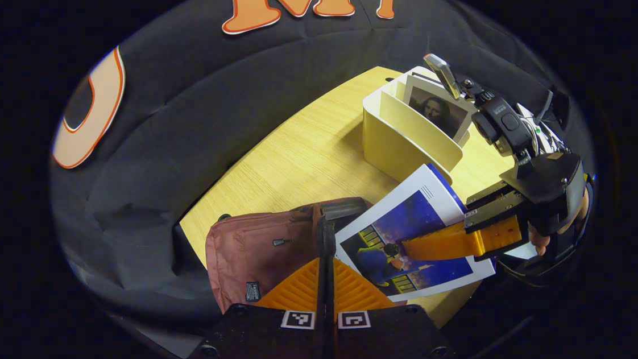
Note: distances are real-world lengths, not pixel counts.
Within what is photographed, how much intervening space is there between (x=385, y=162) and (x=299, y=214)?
254 millimetres

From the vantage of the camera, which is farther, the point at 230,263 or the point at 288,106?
the point at 288,106

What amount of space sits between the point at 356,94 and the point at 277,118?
350mm

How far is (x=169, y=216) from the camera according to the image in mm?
427

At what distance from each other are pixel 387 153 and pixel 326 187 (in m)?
0.187

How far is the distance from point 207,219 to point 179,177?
0.183 m

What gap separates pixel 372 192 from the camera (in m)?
0.451

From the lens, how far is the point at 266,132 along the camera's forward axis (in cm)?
58.1

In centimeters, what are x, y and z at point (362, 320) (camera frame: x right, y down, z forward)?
(1.9, 6.9, 5.5)

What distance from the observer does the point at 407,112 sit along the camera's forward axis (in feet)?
1.171

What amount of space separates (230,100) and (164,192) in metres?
0.327

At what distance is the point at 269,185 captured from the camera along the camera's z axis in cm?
51.3

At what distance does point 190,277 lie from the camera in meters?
0.380

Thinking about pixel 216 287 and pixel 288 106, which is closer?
pixel 216 287

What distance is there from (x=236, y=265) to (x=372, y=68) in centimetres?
110.0

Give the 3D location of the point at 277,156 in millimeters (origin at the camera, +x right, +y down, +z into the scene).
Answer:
(-132, -83, 561)

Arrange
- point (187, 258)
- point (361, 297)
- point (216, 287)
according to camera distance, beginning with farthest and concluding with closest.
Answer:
point (187, 258) > point (216, 287) > point (361, 297)

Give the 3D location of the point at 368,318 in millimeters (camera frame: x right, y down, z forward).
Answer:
(22, 69, 55)

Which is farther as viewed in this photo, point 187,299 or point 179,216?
point 179,216

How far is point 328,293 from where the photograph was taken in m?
0.086

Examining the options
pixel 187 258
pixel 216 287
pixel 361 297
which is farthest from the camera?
pixel 187 258

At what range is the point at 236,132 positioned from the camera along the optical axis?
46.0 cm

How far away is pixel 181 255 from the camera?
421 mm
